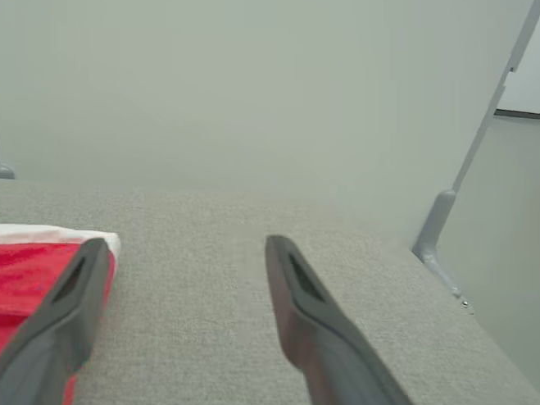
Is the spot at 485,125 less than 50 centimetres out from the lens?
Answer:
no
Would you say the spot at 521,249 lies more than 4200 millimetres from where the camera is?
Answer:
no
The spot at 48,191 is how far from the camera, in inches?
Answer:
From the lens, the spot at 48,191 is about 15.6 inches away.
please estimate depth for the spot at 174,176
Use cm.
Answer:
From the lens, the spot at 174,176 is about 80.6 centimetres away.
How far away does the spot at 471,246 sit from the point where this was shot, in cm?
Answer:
The distance between the lens and the spot at 471,246 is 185.7 centimetres.
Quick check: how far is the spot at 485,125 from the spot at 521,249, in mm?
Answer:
In the real scene, the spot at 485,125 and the spot at 521,249 are separated by 1153 millimetres, point to point.
